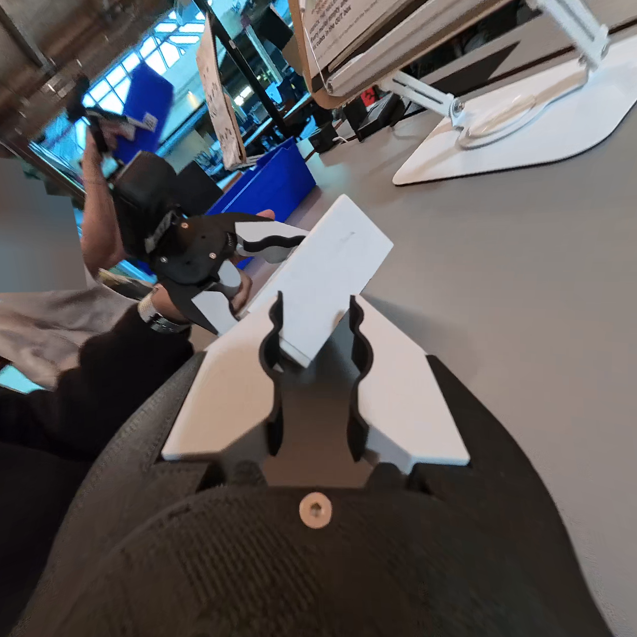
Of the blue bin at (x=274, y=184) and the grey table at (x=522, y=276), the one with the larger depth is the blue bin.
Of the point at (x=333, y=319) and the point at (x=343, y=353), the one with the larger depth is the point at (x=343, y=353).
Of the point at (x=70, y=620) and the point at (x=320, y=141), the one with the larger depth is the point at (x=320, y=141).
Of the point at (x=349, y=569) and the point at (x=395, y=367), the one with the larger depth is the point at (x=395, y=367).
